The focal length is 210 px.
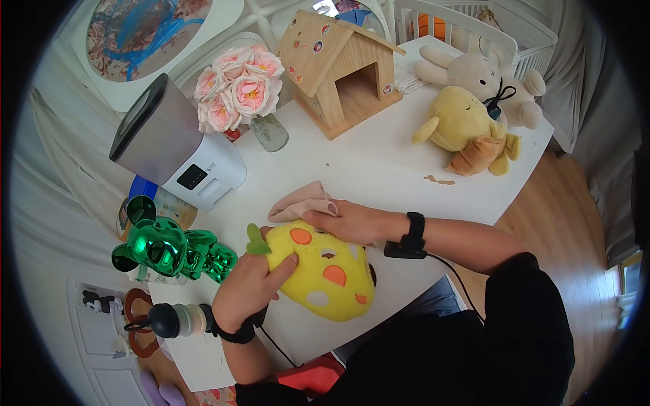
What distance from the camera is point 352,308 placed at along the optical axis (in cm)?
26.2

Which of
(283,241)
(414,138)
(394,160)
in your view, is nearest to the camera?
(283,241)

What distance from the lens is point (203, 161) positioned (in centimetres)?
37.8

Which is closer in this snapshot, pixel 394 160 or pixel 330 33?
pixel 330 33

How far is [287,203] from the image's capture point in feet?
1.076

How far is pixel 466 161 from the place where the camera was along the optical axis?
0.320 meters

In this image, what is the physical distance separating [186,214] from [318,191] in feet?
1.335

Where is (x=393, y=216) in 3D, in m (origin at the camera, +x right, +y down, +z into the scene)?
(0.090, 0.025, 0.288)

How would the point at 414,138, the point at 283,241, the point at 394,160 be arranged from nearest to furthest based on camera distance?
the point at 283,241 → the point at 414,138 → the point at 394,160

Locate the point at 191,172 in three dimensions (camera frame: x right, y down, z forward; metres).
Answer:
(-0.300, -0.057, 0.375)

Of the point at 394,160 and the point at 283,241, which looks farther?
the point at 394,160

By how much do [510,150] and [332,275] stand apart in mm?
432

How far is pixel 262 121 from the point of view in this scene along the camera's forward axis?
417mm

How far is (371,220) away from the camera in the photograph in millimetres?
284

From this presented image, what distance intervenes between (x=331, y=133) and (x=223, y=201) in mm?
327

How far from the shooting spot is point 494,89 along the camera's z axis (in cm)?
32.6

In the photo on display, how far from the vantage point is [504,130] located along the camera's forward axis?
294 mm

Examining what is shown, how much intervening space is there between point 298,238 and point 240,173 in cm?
30.5

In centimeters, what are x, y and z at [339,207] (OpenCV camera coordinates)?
(1.3, 1.3, 30.8)

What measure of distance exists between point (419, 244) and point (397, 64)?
0.547 metres

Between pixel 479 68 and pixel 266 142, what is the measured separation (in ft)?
1.812

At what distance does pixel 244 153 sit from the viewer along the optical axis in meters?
0.532
